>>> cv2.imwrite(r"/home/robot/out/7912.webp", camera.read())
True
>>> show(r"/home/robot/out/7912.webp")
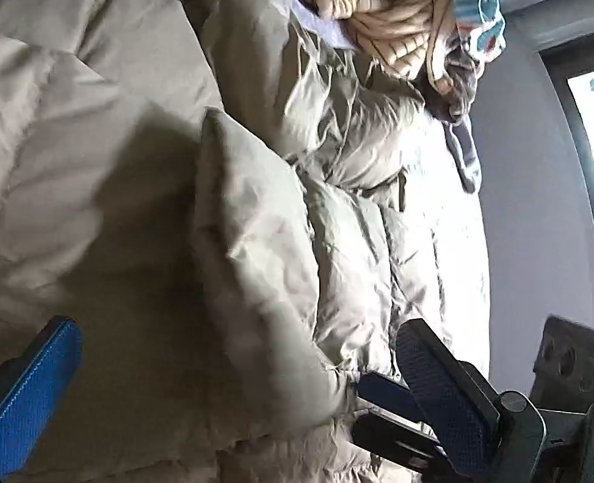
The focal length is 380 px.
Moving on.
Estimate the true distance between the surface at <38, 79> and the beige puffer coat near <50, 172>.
Approximately 3.8 cm.
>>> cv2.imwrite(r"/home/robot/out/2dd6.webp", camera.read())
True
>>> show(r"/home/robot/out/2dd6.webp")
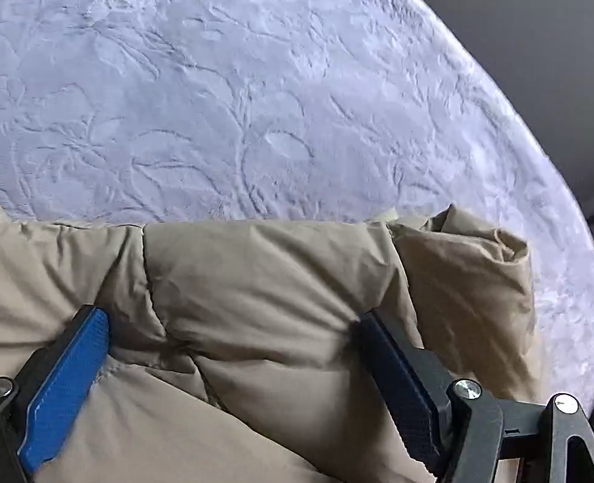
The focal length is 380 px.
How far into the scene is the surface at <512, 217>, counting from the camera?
Approximately 28.9 cm.
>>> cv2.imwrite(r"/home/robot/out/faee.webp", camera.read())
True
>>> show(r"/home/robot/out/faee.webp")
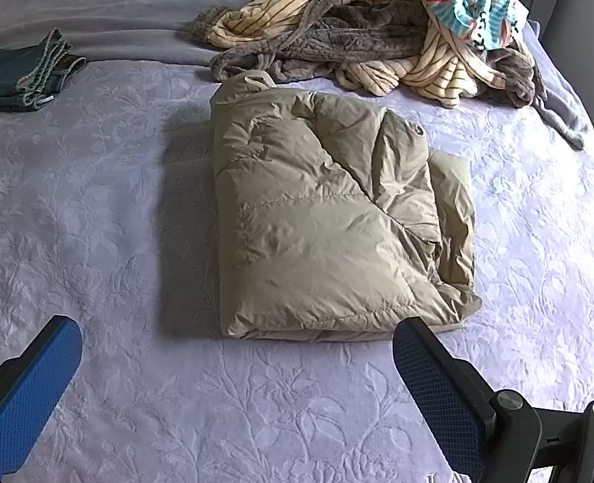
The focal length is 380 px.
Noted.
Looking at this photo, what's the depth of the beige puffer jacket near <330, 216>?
Approximately 36.4 cm.
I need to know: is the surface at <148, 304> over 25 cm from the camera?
Yes.
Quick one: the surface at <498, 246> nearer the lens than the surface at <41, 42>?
Yes.
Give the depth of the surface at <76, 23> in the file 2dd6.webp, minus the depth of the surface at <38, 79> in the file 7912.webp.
11.2 cm.
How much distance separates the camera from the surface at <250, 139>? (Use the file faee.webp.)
Approximately 42.8 cm.
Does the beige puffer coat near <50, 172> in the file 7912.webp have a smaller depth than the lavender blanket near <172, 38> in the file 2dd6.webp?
Yes.
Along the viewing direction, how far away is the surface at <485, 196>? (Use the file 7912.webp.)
Approximately 125.5 cm.
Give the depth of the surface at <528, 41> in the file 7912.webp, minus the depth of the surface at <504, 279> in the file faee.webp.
71.7 cm.
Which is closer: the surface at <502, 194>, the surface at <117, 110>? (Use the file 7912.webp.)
The surface at <117, 110>.
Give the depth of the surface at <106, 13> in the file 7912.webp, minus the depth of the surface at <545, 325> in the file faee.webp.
-29.9 cm.
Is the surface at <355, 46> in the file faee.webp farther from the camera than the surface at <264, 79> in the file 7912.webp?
Yes.
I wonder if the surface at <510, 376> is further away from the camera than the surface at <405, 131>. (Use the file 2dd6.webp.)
No.
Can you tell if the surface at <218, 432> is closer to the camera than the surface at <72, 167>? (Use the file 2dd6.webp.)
Yes.
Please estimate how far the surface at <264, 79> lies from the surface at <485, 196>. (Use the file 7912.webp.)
Approximately 128.2 cm.
